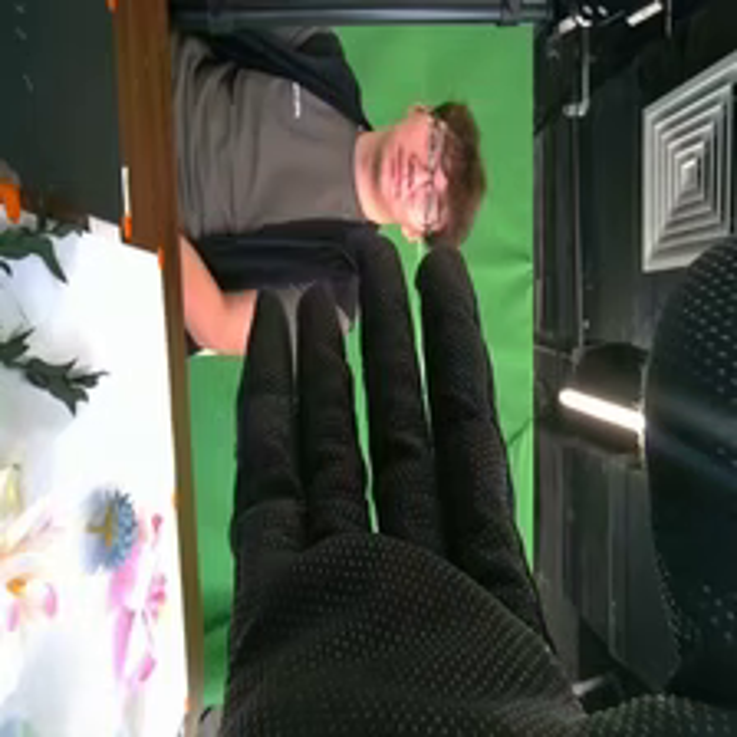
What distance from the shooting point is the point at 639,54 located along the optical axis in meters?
1.914

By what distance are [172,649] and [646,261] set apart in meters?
2.131

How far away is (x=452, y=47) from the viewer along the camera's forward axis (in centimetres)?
145.9

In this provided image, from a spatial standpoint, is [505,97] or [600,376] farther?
[600,376]

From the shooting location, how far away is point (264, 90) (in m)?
0.817

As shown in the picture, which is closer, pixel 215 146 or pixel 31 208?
pixel 31 208

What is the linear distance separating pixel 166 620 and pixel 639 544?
2.152 meters

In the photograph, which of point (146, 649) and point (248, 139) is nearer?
point (146, 649)

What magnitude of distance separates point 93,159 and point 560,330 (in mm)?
2554

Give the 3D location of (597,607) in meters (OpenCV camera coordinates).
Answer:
(1.269, 0.765, 2.080)

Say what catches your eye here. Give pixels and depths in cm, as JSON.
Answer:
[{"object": "blue flower", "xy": [113, 528], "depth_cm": 27.5}]

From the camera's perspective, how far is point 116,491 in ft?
0.929

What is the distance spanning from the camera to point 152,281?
389 mm

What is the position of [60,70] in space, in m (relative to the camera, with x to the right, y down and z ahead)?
(-0.223, -0.119, 0.265)

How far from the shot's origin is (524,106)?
1527 millimetres

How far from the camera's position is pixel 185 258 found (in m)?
0.753

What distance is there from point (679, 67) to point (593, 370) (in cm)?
90.3

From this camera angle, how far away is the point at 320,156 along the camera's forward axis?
2.791ft
